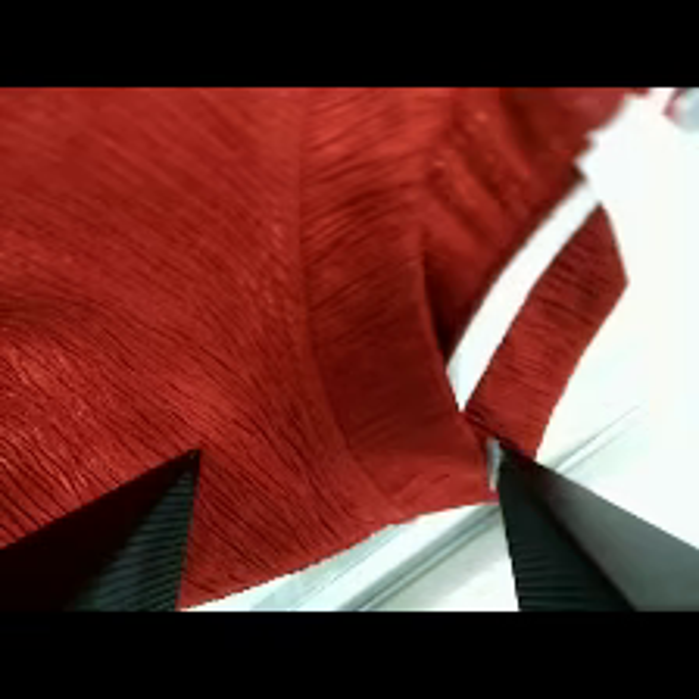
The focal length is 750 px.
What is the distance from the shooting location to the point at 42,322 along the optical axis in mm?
151

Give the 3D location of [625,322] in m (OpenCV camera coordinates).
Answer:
(0.068, -0.009, 0.171)

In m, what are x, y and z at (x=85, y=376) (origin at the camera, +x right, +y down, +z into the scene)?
(-0.050, 0.003, 0.155)

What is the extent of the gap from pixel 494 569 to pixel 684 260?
0.301 feet

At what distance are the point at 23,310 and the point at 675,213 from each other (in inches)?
5.41

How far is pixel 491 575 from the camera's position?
7.91 inches

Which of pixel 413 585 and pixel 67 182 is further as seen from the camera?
pixel 413 585

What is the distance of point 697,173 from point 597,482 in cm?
7.9

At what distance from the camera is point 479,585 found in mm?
202

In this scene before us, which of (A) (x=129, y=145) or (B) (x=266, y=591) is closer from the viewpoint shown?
(A) (x=129, y=145)

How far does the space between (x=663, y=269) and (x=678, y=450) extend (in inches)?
2.04

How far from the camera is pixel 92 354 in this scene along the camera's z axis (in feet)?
0.504

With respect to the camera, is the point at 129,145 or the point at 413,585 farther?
the point at 413,585

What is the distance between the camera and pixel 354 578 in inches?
7.69

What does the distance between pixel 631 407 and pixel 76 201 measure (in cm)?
13.5

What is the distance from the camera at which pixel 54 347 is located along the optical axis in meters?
0.152

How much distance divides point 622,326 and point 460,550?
71 millimetres

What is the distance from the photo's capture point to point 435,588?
201 millimetres

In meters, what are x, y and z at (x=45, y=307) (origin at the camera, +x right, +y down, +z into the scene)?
(-0.056, -0.011, 0.150)

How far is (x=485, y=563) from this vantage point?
19.9 centimetres

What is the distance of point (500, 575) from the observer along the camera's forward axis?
0.660 feet
